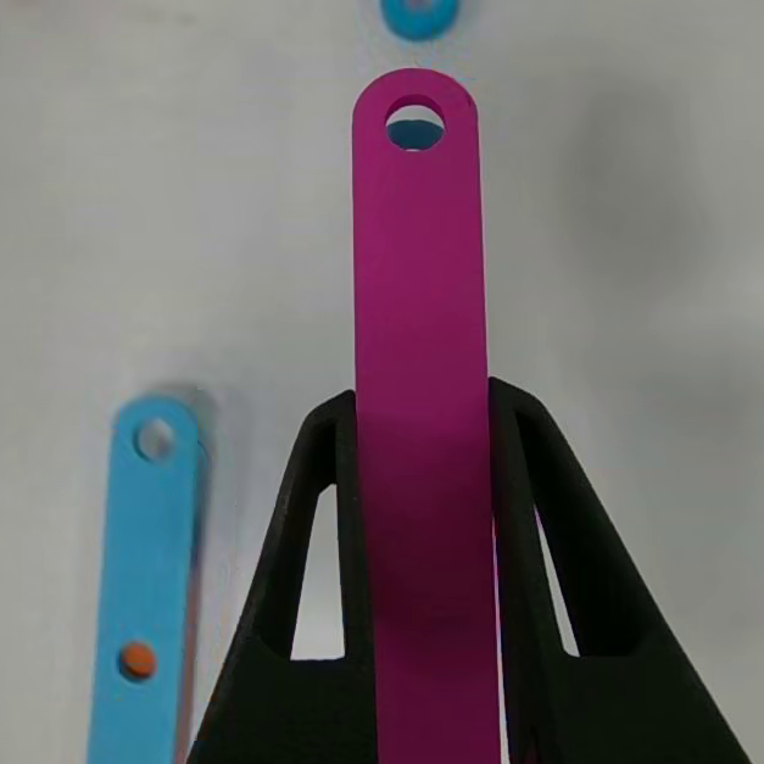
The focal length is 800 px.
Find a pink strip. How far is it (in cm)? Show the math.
Location: (416, 244)
Endpoints: (358, 436), (489, 431)
Size in the image = √((489 - 358)² + (436 - 431)²) = 131 px
True size ≈ 2.0 cm
Depth = focal length · true size / size in the image = 800 · 2.0 / 131 = 12.2 cm
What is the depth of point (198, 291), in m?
0.18
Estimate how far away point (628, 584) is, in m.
0.09
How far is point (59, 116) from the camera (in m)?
0.19
